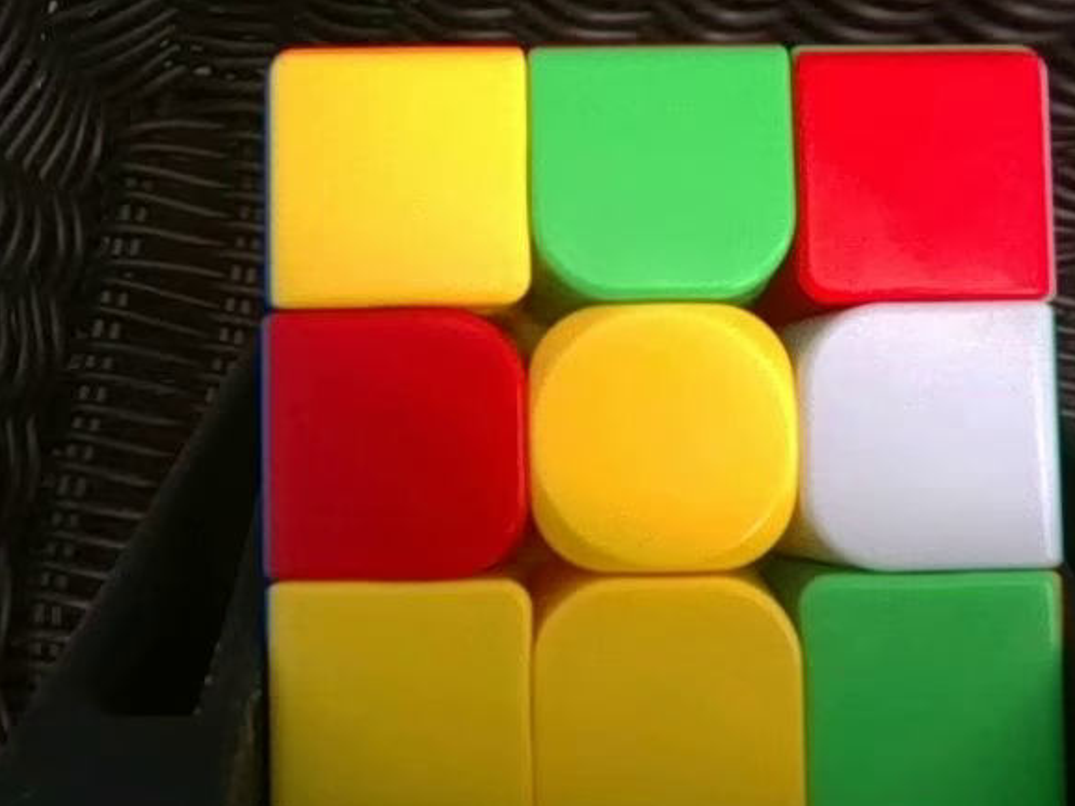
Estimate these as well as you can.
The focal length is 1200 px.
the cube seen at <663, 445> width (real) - 1.8 cm
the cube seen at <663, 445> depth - 8.1 cm
